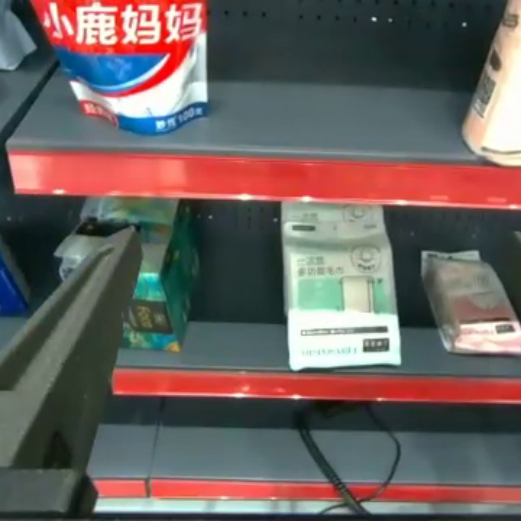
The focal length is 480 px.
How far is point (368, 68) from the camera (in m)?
0.554
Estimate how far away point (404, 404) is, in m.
1.056
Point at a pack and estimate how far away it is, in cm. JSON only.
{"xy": [128, 42], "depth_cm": 39.1}
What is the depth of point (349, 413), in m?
1.032
